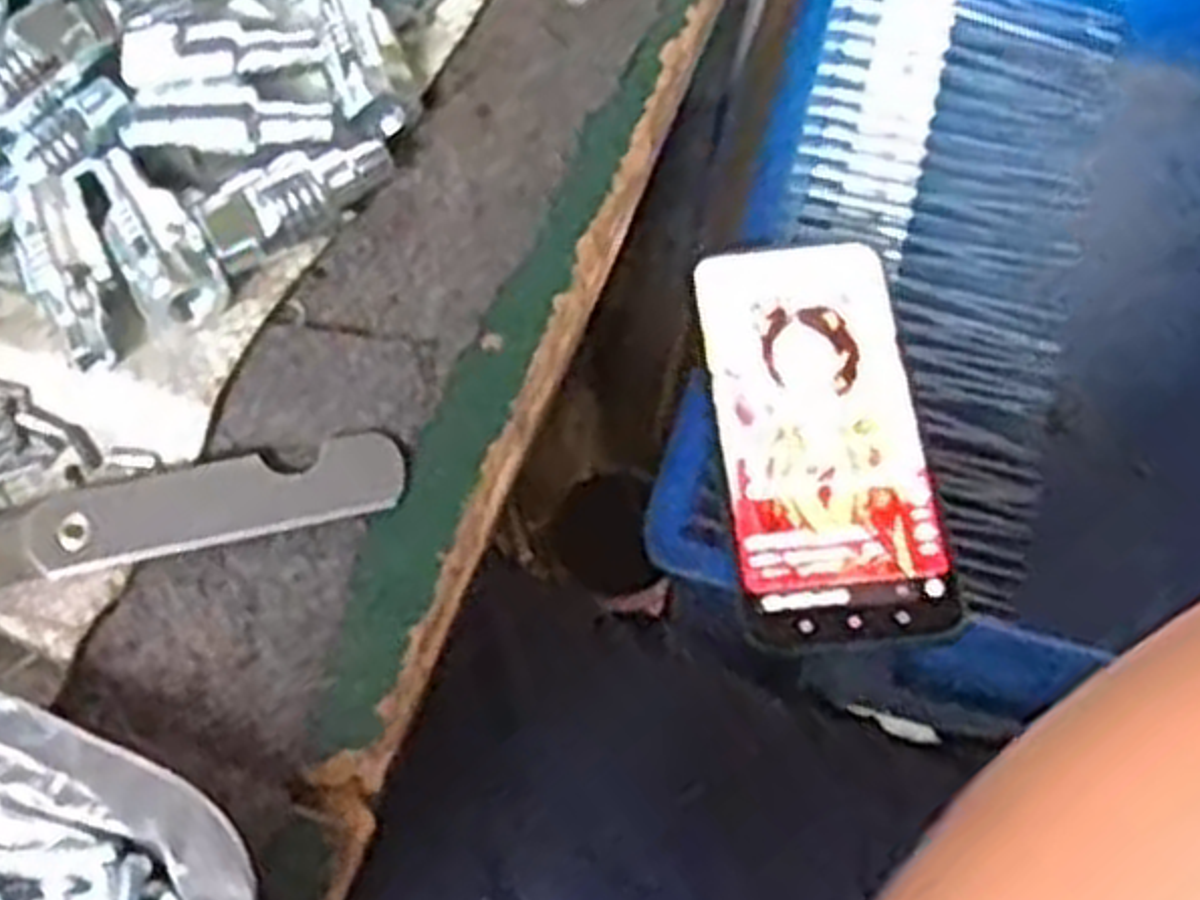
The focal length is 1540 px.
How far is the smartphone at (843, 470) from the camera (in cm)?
54.5
